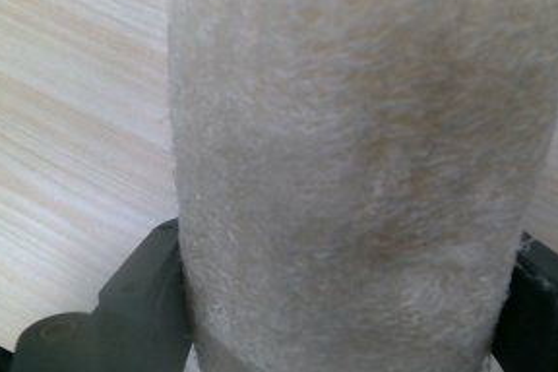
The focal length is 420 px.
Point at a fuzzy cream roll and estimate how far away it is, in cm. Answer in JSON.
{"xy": [367, 95], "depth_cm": 4.9}
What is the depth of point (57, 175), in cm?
14.8
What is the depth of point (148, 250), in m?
0.083
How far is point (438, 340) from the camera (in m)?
0.066
